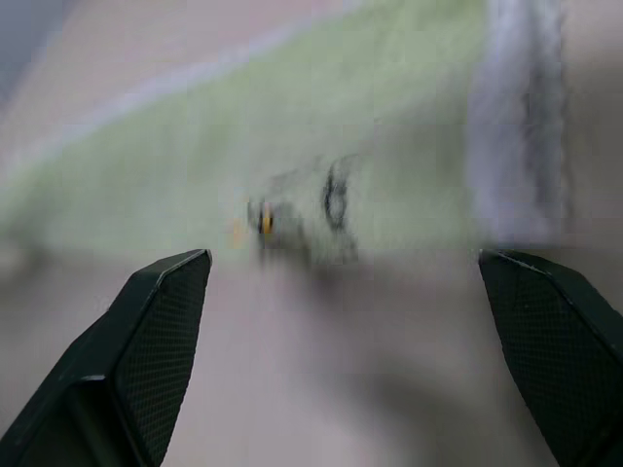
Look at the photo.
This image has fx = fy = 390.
### How far away does the towel located at (321, 126) sit from the point where this was shot (centimeters)? Answer in JSON.
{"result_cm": 13.1}

### The point at (560, 399) closer than 9 cm to the lens? Answer in JSON.
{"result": true}

### depth of the point at (525, 214)
[centimeters] Answer in JSON.
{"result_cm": 8.8}

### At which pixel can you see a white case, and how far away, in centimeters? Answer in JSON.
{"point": null, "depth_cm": null}

